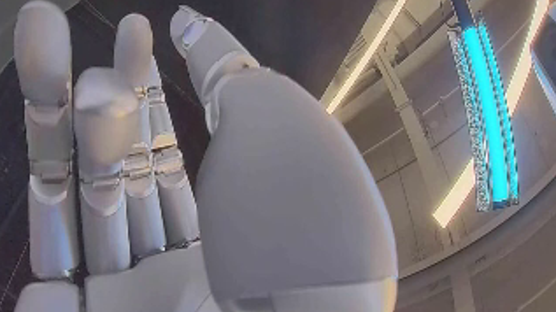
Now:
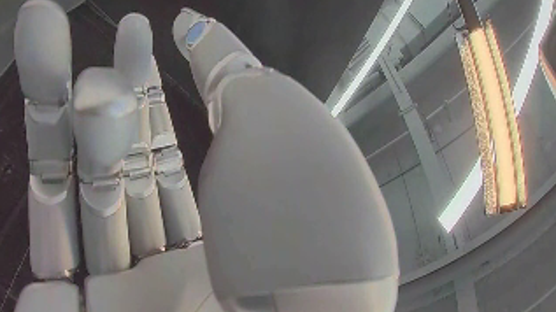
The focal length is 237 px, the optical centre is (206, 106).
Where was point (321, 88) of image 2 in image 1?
[317, 85]
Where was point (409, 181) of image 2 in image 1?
[405, 177]
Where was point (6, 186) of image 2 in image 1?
[3, 186]
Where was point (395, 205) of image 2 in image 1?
[392, 202]
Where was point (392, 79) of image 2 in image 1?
[387, 76]
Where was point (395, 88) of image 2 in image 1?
[391, 84]
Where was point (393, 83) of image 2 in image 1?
[389, 79]
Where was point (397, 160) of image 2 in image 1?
[393, 156]
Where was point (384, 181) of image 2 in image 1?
[381, 177]
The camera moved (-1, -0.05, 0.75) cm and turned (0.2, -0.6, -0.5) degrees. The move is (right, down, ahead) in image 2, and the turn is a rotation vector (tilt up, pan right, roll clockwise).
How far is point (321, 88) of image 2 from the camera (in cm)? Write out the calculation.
In image 1: (317, 85)
Lens distortion: too large to triangulate
Depth by eye ~ 137.0 cm
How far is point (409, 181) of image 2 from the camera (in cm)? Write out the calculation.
In image 1: (405, 177)
Lens distortion: too large to triangulate
Depth by eye ~ 198.0 cm
